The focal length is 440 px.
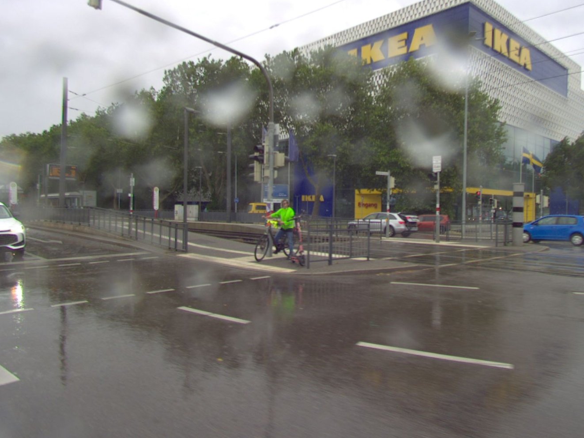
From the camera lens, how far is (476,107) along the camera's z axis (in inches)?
1551

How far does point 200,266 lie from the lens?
1142cm

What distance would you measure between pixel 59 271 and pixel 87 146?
193ft

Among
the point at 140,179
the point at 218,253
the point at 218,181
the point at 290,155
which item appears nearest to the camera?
the point at 218,253

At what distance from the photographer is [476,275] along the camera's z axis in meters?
9.41

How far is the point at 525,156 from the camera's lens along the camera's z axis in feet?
171

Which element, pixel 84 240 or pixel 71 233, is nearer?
pixel 84 240

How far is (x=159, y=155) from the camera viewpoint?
56.0 meters

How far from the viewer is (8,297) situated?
487 inches

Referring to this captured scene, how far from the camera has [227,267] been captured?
11.2 metres

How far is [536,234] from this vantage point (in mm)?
22102

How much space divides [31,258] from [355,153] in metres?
36.7

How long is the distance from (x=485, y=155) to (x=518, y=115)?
105 feet

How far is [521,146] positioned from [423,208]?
2141 centimetres

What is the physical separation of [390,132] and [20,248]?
38.1 meters

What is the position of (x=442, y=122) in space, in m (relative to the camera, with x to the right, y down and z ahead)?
(13.24, -8.25, 38.01)

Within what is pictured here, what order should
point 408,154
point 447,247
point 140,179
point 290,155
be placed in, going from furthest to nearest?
point 140,179 → point 290,155 → point 408,154 → point 447,247

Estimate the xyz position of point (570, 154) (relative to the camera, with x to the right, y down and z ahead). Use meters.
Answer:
(31.40, -7.00, 48.49)

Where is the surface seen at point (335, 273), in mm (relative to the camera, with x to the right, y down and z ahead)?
(955, 1145, 9672)

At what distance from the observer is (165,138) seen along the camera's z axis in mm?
55817

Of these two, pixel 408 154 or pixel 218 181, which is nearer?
pixel 408 154

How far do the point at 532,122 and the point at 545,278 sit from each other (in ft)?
249

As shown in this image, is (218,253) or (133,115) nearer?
(218,253)
